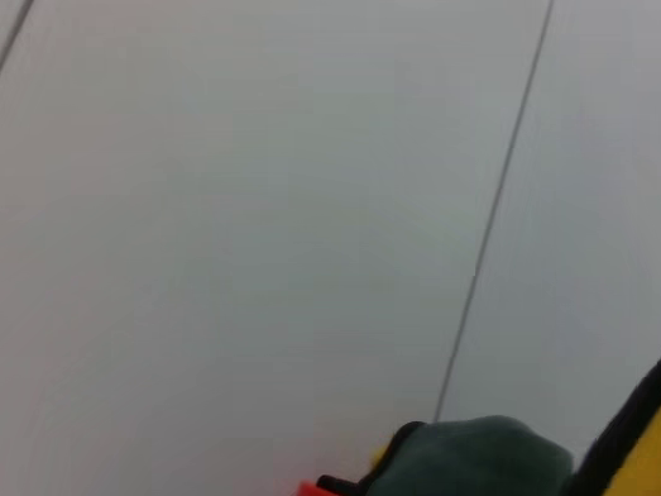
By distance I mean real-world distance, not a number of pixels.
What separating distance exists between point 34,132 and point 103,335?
11.1 centimetres

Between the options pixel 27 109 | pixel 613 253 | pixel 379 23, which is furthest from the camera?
pixel 613 253

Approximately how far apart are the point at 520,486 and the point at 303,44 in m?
0.295

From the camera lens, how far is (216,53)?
1.496 ft

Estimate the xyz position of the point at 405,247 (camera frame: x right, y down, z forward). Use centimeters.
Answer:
(5.3, 0.0, 54.4)

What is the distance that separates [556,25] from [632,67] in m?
0.113

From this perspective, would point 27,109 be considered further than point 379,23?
No

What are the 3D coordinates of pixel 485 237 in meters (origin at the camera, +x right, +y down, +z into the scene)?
(0.121, -0.008, 0.606)

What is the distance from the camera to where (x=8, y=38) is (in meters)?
0.392

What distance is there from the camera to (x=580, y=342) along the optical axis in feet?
2.256

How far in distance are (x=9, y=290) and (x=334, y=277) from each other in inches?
7.98

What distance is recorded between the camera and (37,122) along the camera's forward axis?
395mm

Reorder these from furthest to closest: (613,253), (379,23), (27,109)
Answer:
(613,253) > (379,23) > (27,109)

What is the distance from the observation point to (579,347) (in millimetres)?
688

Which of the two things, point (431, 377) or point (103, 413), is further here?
point (431, 377)

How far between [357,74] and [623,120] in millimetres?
329

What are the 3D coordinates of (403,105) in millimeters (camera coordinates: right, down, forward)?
(52, -101, 549)

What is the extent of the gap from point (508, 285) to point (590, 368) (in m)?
0.139

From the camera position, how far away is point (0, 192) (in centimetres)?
38.2

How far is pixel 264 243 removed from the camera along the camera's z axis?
0.470 meters

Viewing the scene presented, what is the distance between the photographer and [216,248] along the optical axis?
1.473 feet

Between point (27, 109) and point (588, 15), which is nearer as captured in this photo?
point (27, 109)

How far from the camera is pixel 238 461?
453mm
